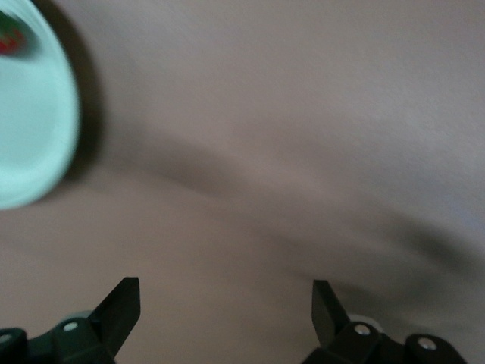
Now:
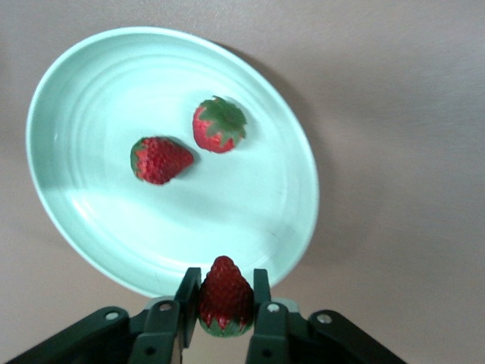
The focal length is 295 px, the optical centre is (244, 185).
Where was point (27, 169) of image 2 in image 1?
out of view
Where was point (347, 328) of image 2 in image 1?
on the gripper
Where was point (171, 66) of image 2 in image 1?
out of view
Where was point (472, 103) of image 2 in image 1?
[187, 32]
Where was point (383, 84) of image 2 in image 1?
[125, 11]
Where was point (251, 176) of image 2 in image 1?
[32, 82]
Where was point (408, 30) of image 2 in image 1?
out of view
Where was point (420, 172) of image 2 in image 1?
[165, 87]
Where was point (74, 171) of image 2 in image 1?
out of view
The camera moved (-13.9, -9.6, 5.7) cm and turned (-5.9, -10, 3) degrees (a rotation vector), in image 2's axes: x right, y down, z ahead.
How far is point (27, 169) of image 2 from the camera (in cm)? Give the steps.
In image 1: out of view, so can't triangulate
Estimated depth ≈ 23.9 cm
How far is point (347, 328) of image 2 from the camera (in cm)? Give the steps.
In image 1: it moves with the camera, so can't triangulate
Estimated depth ≈ 10.4 cm
